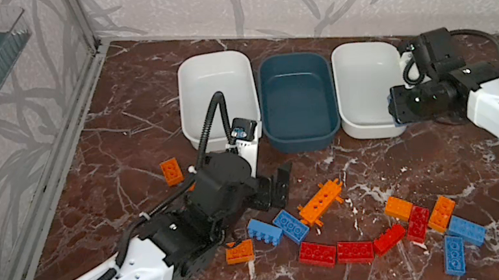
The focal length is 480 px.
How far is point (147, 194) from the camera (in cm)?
95.5
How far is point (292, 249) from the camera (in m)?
0.888
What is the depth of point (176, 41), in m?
1.244
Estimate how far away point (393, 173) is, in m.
0.990
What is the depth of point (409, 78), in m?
0.823
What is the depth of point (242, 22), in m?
1.236
